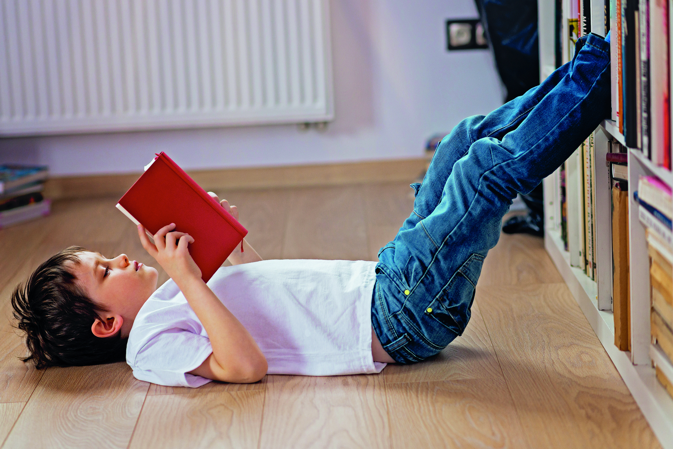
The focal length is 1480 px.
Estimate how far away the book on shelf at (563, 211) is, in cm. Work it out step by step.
Opposite edges: (562, 163), (564, 248)
Actual span ~ 13.7 cm
Span in pixels = sqrt((564 - 562)**2 + (248 - 163)**2) = 85 px
Depth = focal length * actual span / span in pixels = 1480 * 13.7 / 85 = 238.5 cm
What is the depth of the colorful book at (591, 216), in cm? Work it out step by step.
Opposite edges: (589, 137), (591, 277)
Actual span ~ 20.5 cm
Span in pixels = sqrt((591 - 589)**2 + (277 - 137)**2) = 140 px
Depth = focal length * actual span / span in pixels = 1480 * 20.5 / 140 = 216.7 cm
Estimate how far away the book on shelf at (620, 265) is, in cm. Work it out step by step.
Opposite edges: (619, 182), (622, 350)
Actual span ~ 22.5 cm
Span in pixels = sqrt((622 - 619)**2 + (350 - 182)**2) = 168 px
Depth = focal length * actual span / span in pixels = 1480 * 22.5 / 168 = 198.2 cm
